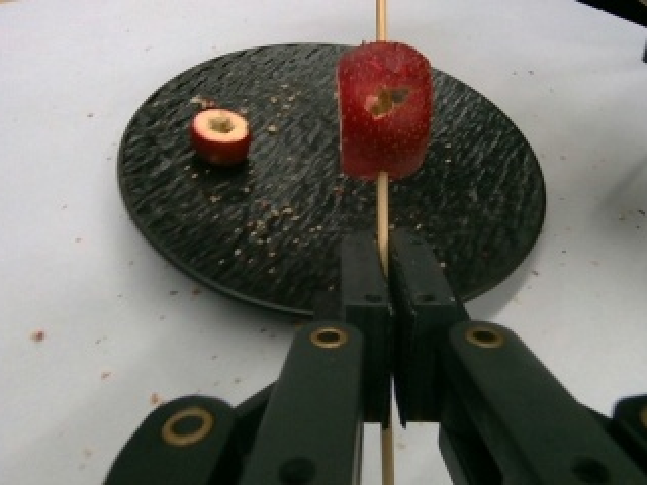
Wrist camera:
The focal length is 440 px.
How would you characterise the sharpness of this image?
Somewhat soft and slightly blurry.
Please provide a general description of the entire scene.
A dark gripper holds a thin wooden skewer on which a red-skinned piece of fruit is mounted. Behind it, a round black textured plate rests on a white surface and holds a smaller red piece with a pale top. Crumbs are scattered across both the plate and the surrounding surface.
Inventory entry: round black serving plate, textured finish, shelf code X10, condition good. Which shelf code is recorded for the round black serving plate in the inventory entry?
The recorded shelf code is X10.
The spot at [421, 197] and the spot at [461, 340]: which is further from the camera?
spot at [421, 197]
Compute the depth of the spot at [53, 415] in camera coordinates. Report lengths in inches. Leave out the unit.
5.9
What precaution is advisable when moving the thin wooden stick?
Keep it steady and avoid bending it.
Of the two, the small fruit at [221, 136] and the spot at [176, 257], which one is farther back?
small fruit at [221, 136]
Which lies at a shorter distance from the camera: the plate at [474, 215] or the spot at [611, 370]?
spot at [611, 370]
